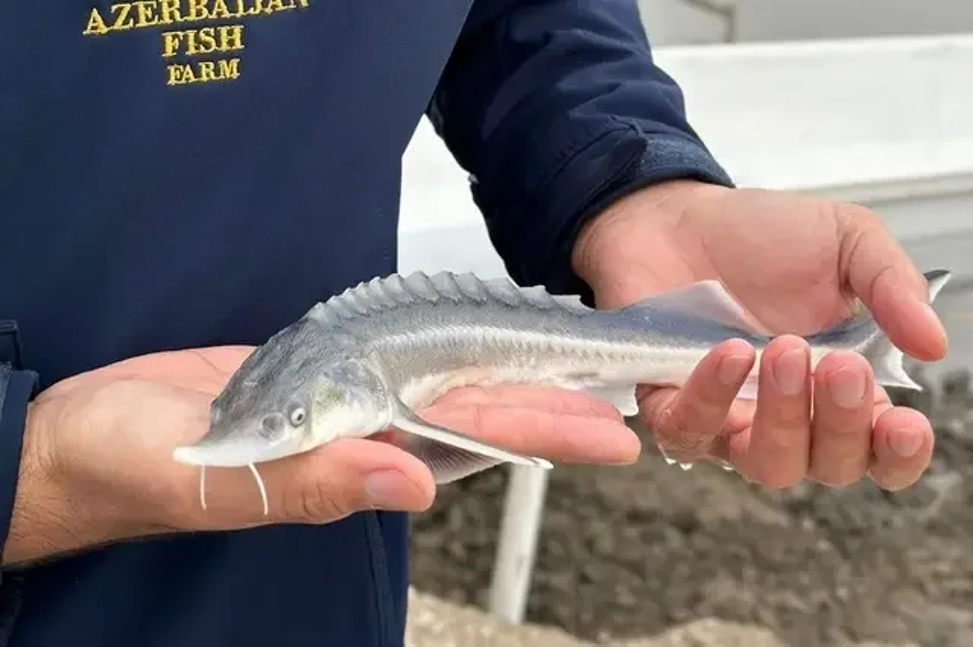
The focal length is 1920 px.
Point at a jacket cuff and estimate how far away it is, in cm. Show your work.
Pixel: (592, 196)
Edges: (510, 263), (689, 135)
Size in the image = sqrt((689 - 510)^2 + (263 - 135)^2) = 220 px
Physical size ≈ 8.0 cm
Depth = focal length * physical size / size in the image = 1920 * 8.0 / 220 = 69.8 cm
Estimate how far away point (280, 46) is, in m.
0.584
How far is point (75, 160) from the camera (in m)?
0.559
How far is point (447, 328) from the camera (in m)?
0.624
